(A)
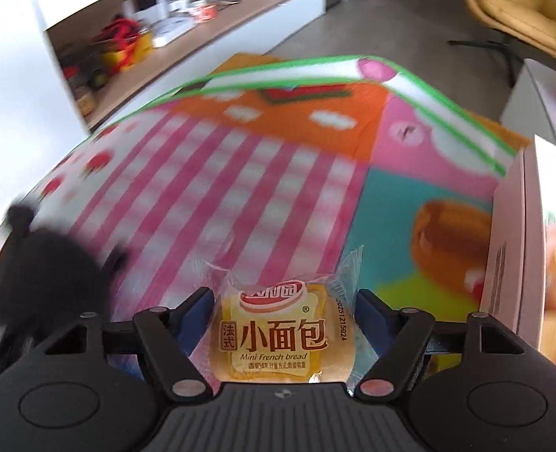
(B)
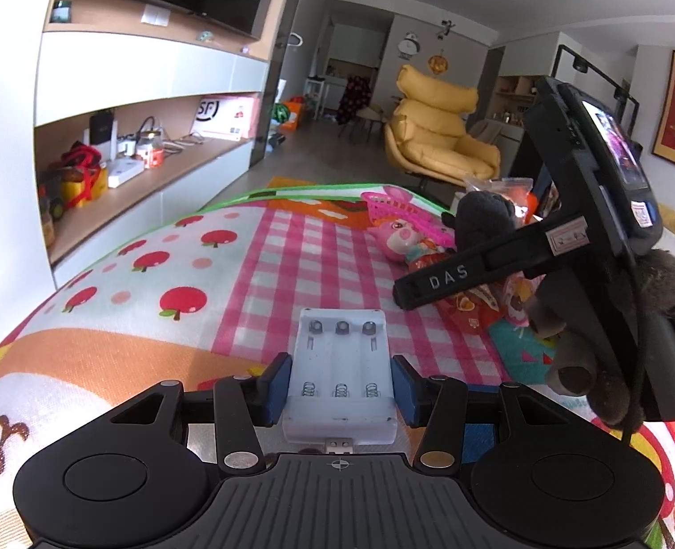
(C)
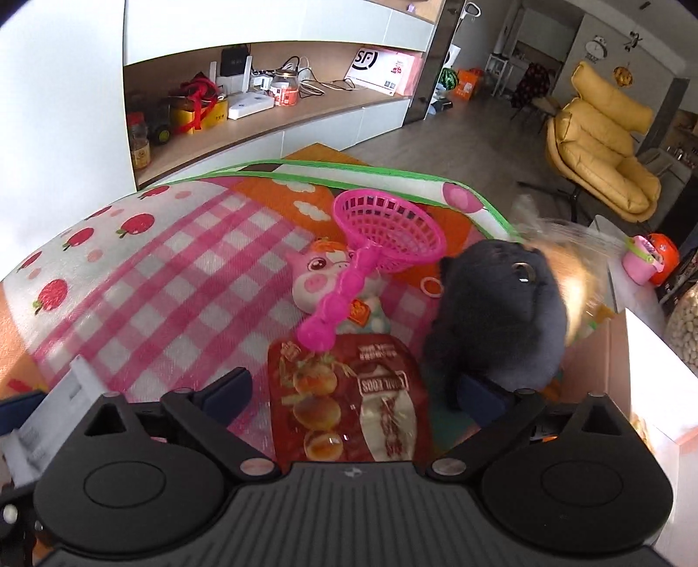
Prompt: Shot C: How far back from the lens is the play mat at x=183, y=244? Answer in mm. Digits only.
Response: 195

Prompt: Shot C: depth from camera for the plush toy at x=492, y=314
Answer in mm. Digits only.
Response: 126

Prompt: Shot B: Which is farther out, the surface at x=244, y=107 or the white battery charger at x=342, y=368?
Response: surface at x=244, y=107

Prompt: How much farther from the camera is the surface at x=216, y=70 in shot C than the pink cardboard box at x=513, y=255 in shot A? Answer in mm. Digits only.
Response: 729

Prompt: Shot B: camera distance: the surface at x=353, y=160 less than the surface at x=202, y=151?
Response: no

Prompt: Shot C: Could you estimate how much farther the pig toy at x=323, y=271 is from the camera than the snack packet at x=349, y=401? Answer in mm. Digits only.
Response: 28

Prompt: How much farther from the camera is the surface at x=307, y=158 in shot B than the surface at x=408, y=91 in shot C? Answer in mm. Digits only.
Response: 1112

